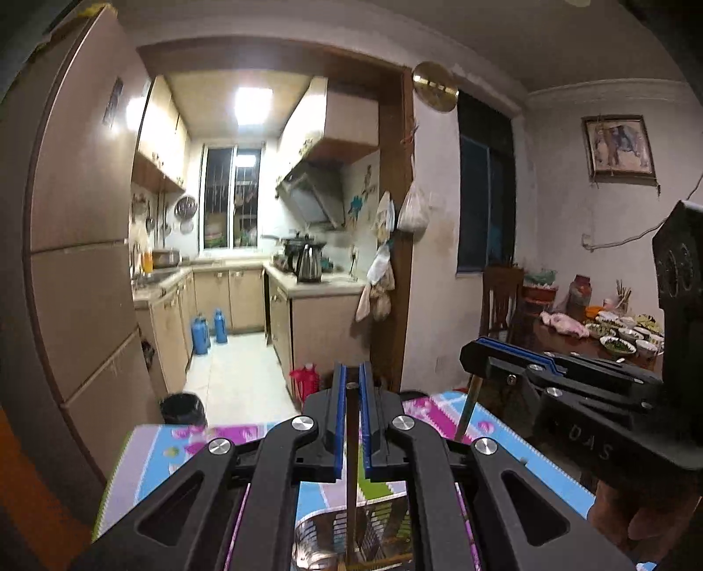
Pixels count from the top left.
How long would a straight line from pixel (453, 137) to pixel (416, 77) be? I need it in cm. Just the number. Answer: 43.3
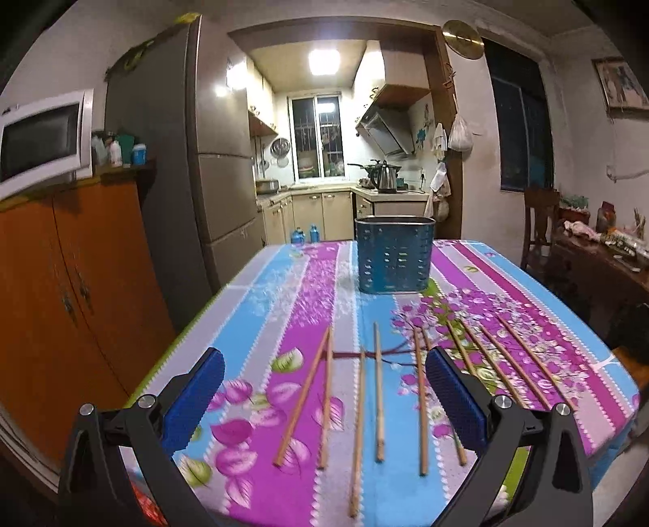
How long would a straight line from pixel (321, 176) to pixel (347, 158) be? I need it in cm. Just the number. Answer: 47.7
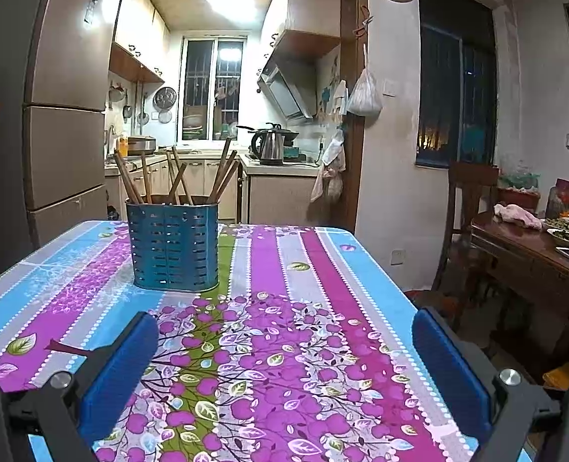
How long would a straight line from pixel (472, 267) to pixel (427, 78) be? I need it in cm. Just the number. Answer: 116.3
